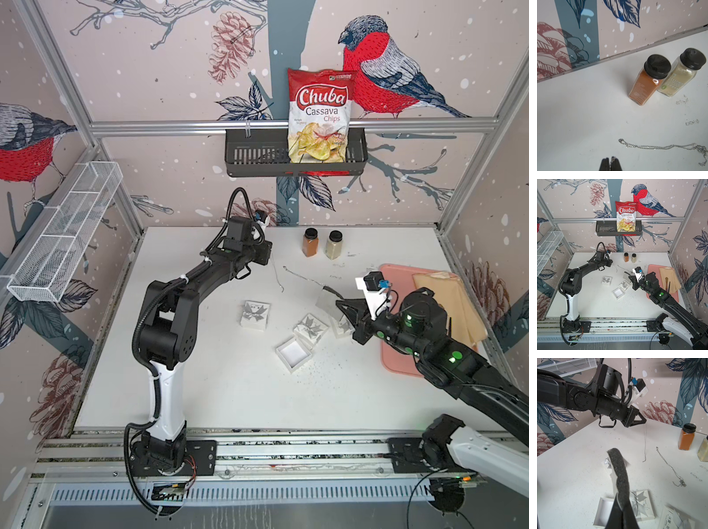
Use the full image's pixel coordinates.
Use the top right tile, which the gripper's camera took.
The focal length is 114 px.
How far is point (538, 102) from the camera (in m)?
0.248
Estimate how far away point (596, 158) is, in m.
0.212
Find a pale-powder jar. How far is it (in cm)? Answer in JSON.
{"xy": [676, 80], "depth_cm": 24.7}
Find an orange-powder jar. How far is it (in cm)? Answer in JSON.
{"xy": [644, 86], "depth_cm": 21.7}
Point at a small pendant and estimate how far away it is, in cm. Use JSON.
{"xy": [664, 147], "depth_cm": 23.5}
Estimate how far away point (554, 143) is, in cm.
21.5
